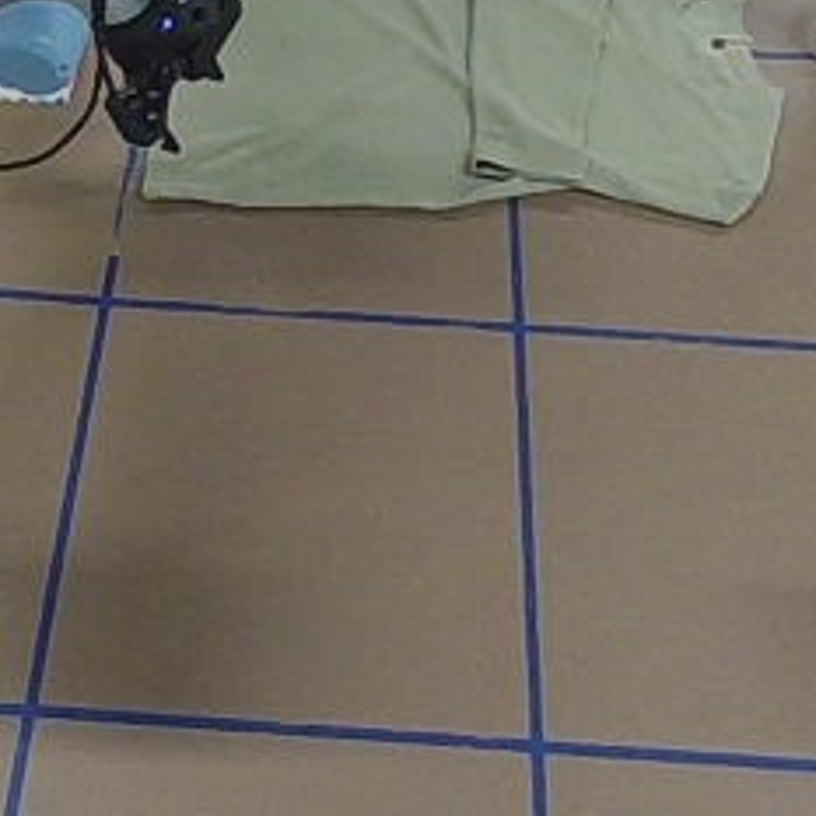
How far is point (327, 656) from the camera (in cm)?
104.6
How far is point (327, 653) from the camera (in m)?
1.048
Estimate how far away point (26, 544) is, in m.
1.106
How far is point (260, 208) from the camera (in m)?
1.317
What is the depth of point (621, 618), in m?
1.063
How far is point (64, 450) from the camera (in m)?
1.156
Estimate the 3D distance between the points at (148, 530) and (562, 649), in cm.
35.8
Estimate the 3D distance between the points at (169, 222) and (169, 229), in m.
0.009
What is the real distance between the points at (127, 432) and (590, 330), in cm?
44.6
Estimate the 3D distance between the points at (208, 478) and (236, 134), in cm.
41.1
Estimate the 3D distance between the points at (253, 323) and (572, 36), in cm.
53.1
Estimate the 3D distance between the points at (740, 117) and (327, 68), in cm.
45.1
